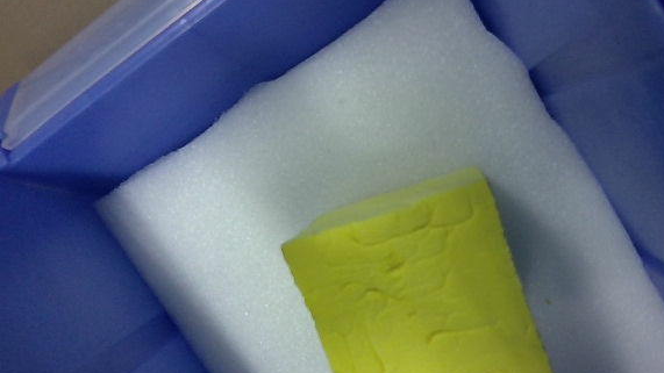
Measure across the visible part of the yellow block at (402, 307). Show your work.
Actual size: about 5.9 cm
Opposite edges: (320, 335), (515, 269)
Apparent size = sqrt((515 - 320)^2 + (335 - 269)^2) = 206 px
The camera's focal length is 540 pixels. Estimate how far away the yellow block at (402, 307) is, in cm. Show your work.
Distance = focal length * actual size / apparent size = 540 * 5.9 / 206 = 15.5 cm
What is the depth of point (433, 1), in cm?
19.5
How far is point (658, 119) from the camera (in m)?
0.115
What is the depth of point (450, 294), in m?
0.149
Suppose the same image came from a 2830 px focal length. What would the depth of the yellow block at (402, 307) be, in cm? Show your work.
Distance = focal length * actual size / apparent size = 2830 * 5.9 / 206 = 81.1 cm
